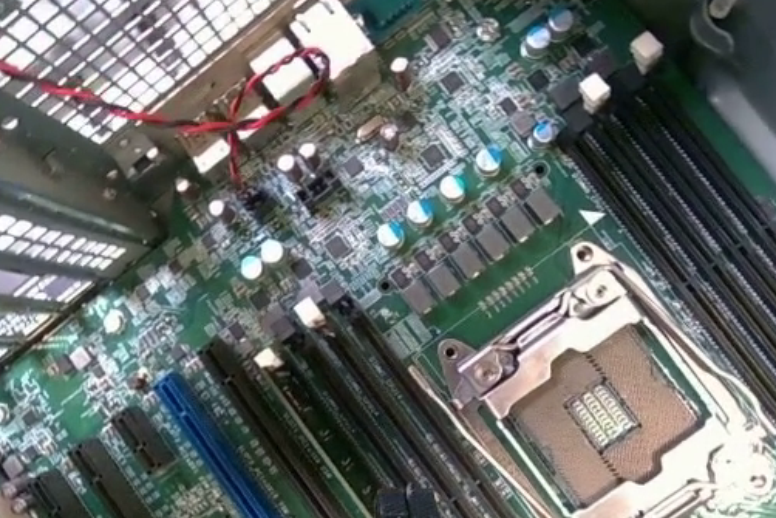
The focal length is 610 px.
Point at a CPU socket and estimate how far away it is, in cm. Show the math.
Position in the image: (608, 413)
Edges: (529, 483), (689, 336)
Size in the image = sqrt((689 - 529)**2 + (483 - 336)**2) = 217 px
Real size ~ 7.1 cm
Depth = focal length * real size / size in the image = 610 * 7.1 / 217 = 20.0 cm
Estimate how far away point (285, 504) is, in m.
0.22
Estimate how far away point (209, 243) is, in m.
0.22
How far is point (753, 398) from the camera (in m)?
0.19
